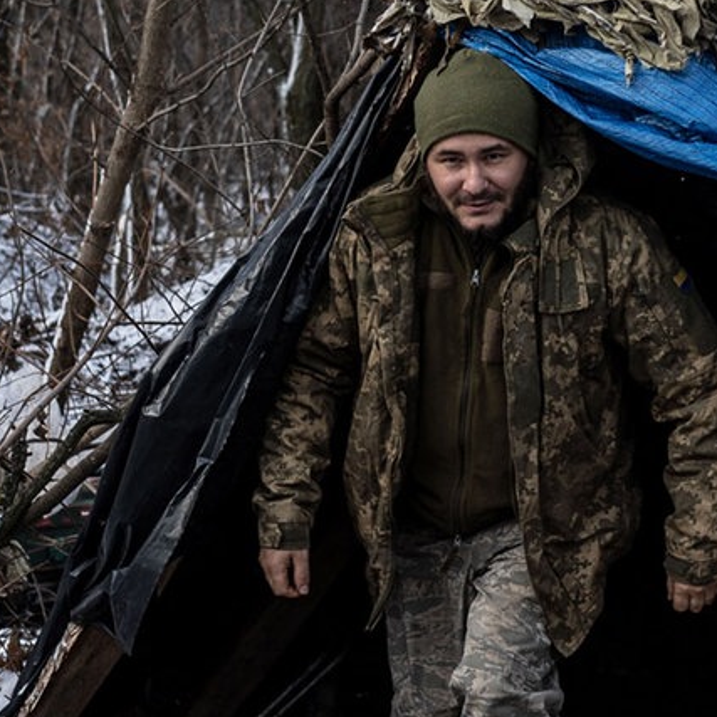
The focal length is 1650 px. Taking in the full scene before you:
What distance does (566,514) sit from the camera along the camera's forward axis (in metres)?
4.02

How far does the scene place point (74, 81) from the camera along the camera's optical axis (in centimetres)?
753

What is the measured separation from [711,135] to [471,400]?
0.86m

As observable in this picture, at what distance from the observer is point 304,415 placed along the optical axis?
13.8 ft

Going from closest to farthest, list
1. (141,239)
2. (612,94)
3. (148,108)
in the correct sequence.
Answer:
(612,94)
(148,108)
(141,239)

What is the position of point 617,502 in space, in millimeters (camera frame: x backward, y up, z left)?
(-4104, -362, -648)

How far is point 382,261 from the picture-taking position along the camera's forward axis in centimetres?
402

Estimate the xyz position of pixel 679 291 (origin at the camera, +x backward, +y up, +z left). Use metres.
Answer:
(-3.95, 0.16, -0.77)

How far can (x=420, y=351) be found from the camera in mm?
4080

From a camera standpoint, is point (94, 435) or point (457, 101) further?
point (94, 435)

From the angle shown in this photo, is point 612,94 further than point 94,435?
No

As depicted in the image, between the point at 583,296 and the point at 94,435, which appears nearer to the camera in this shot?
the point at 583,296

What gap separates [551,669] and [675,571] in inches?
15.8

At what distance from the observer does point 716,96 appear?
385cm

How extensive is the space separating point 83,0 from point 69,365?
5.87 metres

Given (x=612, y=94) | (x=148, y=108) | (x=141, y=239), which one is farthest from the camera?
(x=141, y=239)

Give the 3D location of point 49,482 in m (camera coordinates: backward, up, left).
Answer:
(-5.38, -0.40, 1.00)

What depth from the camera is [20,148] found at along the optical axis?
10563mm

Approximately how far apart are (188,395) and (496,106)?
1.08 metres

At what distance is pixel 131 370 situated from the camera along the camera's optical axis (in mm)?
6971

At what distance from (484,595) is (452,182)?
40.6 inches

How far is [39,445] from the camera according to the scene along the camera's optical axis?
6485mm

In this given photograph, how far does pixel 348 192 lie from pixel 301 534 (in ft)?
2.88
